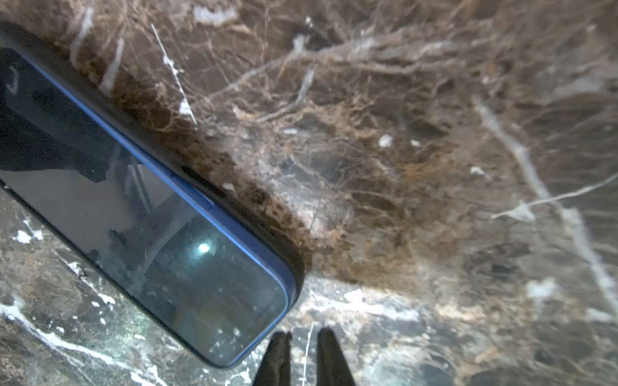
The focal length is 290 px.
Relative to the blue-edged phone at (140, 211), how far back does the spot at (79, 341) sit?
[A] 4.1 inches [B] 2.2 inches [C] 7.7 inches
B
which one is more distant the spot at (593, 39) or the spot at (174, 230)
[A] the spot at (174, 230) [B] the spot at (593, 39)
A
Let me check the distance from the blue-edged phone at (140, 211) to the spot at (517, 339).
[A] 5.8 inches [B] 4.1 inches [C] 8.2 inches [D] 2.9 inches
A
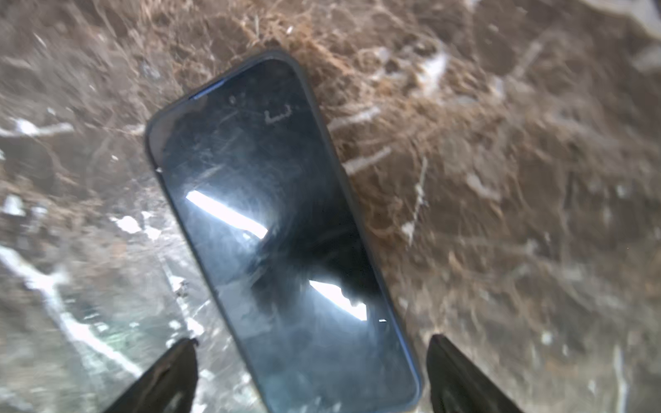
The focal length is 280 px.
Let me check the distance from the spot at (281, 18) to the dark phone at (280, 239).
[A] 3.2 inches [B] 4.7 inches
A
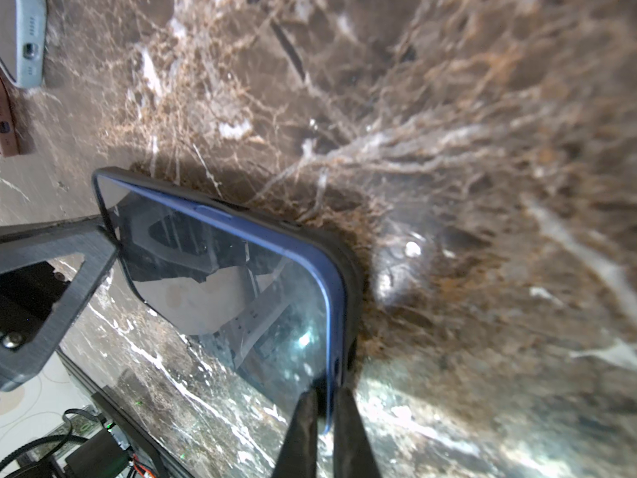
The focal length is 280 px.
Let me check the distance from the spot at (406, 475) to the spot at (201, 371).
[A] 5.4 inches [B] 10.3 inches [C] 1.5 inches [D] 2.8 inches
A
